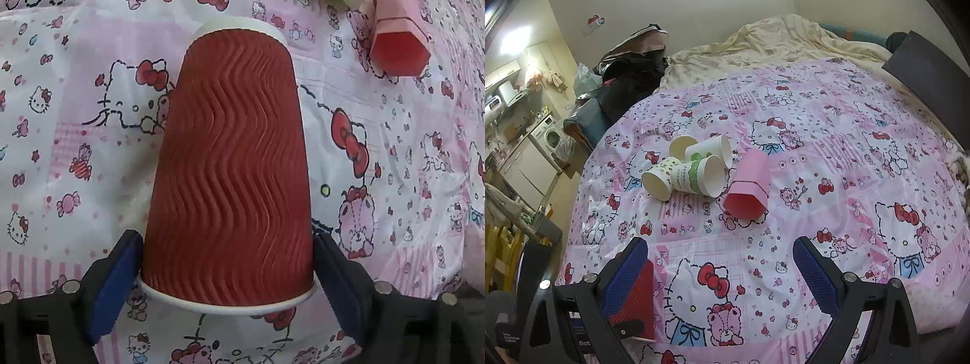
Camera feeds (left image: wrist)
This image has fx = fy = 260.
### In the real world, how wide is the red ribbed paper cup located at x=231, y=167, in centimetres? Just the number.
6.3

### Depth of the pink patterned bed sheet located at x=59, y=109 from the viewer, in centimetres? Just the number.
13.6

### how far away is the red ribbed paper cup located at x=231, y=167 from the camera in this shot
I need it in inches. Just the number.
3.5

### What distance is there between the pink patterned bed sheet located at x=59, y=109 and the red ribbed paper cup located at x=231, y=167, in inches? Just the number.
4.9

